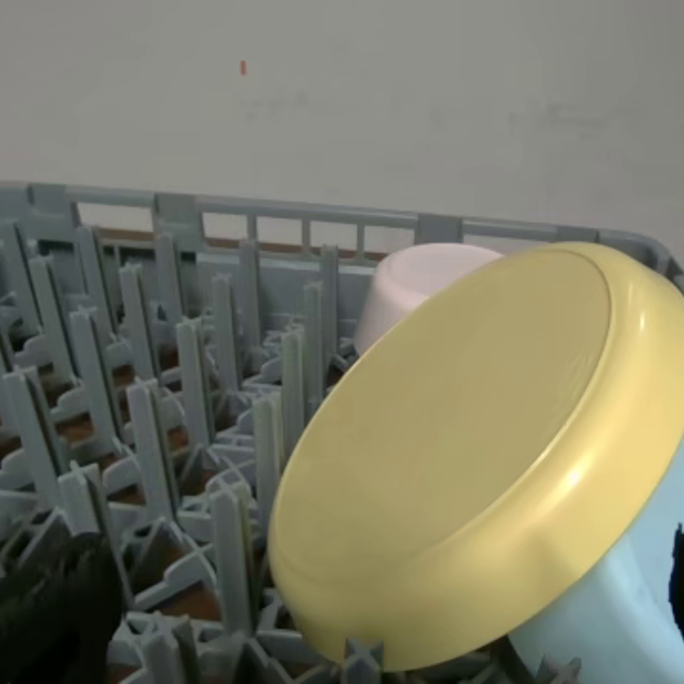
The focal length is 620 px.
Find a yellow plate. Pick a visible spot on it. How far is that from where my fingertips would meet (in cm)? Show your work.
Where the fingertips would meet: pixel (382, 562), depth: about 9.5 cm
Yellow plate: pixel (491, 437), depth: about 18.5 cm
Forward = object depth - fingertip depth = 18.5 - 9.5 = 9.0 cm
Right of the fingertips: about 3.2 cm
Down from the fingertips: about -0.6 cm
Straight-line distance = sqrt(forward^2 + right^2 + down^2) = sqrt(9.0^2 + 3.2^2 + (-0.6)^2) = 9.6 cm
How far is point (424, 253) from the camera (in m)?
0.378
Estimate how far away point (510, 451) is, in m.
0.174
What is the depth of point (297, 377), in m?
0.308
